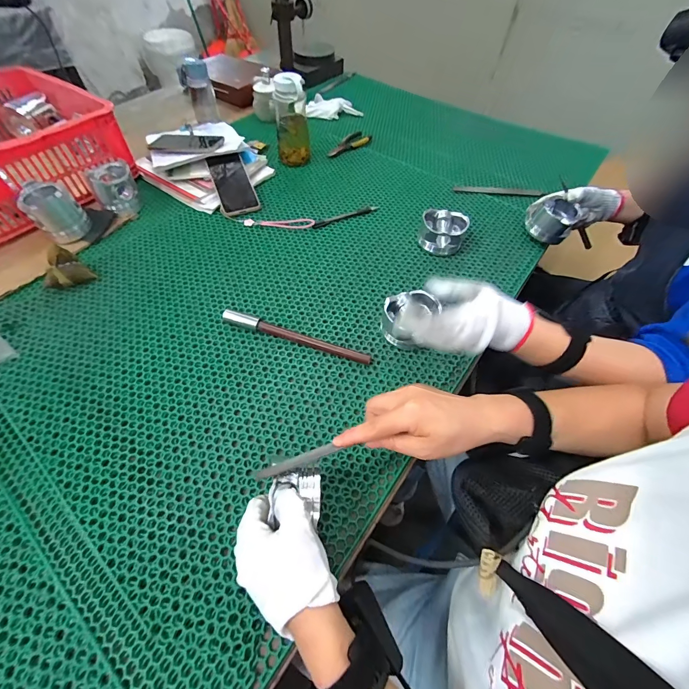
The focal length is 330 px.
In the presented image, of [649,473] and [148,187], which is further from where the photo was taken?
[148,187]

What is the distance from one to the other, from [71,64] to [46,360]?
6.543ft

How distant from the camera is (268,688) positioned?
32.4cm

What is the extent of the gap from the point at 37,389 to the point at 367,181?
2.392 ft

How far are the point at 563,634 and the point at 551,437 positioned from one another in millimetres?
176

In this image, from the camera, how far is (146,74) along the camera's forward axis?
2.022 meters

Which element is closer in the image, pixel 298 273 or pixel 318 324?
pixel 318 324

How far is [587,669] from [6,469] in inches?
23.41

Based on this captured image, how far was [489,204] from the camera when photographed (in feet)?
2.386

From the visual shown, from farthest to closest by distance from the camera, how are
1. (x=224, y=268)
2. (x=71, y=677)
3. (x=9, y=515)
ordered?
(x=224, y=268) → (x=9, y=515) → (x=71, y=677)

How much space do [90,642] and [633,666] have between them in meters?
0.437

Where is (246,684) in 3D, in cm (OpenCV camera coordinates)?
(-9.0, 31.0, 31.8)

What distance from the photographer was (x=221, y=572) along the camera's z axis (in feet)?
1.182

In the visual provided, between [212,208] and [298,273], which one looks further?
[212,208]

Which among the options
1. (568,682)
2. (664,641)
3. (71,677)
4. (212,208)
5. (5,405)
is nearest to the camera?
(664,641)

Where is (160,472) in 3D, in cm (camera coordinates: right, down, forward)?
(-22.8, 15.6, 41.4)

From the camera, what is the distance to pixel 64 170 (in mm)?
642

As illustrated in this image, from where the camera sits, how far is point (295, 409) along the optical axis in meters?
0.463

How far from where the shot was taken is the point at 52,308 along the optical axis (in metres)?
0.551

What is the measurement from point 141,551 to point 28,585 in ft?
0.371

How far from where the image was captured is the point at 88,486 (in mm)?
402

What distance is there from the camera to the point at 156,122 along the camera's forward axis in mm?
1005

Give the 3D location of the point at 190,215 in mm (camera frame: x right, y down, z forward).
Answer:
(-328, -276, 688)
